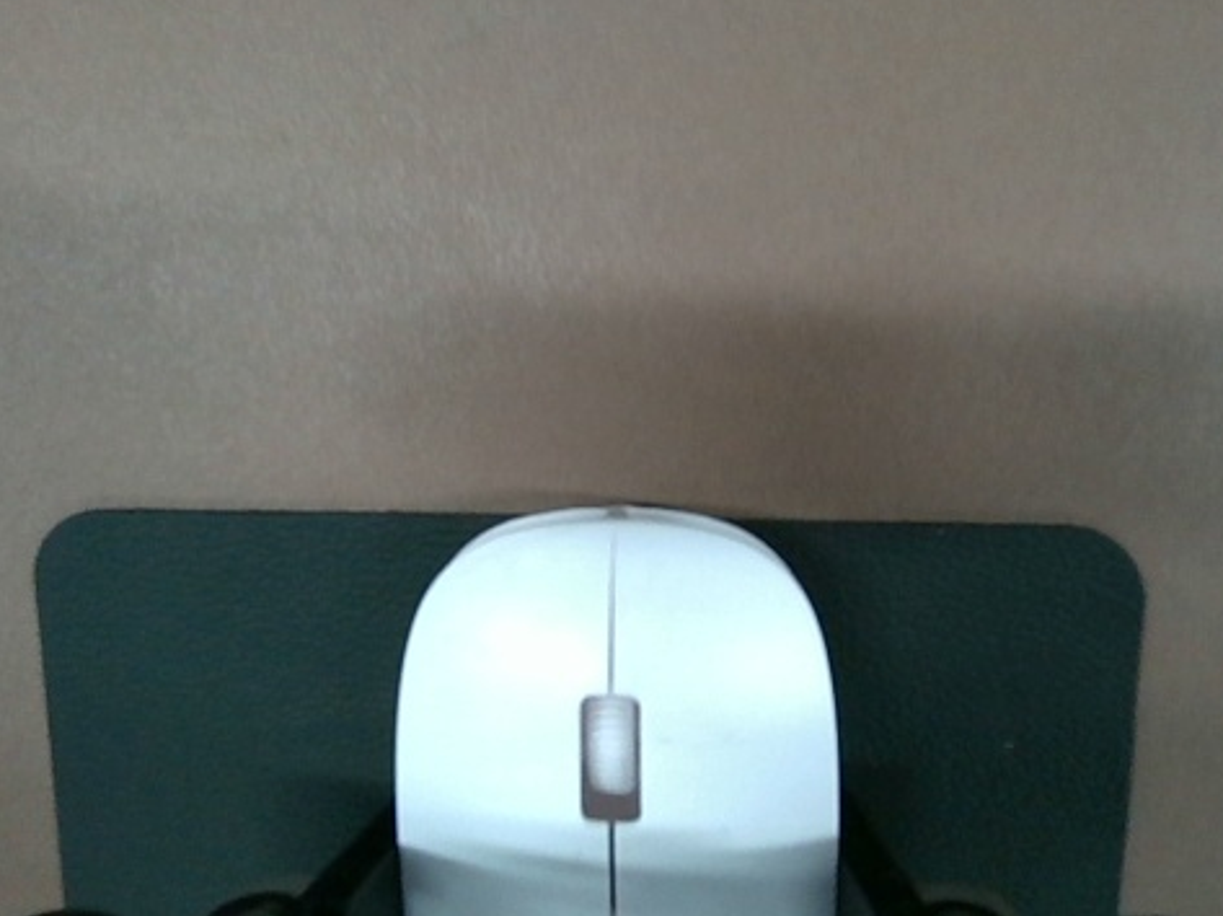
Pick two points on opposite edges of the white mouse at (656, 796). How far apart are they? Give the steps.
Actual size ≈ 5.6 cm
Edge pixels: (396, 796), (836, 796)
Size in pixels = 836 − 396 = 440 px
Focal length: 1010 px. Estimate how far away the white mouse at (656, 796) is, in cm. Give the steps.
Depth = focal length × actual size ÷ size in pixels = 1010 × 5.6 ÷ 440 = 12.9 cm
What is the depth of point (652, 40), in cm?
13.7
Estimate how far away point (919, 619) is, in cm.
14.6
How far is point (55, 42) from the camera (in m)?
0.14
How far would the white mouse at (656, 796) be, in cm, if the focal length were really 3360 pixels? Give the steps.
Depth = focal length × actual size ÷ size in pixels = 3360 × 5.6 ÷ 440 = 42.8 cm
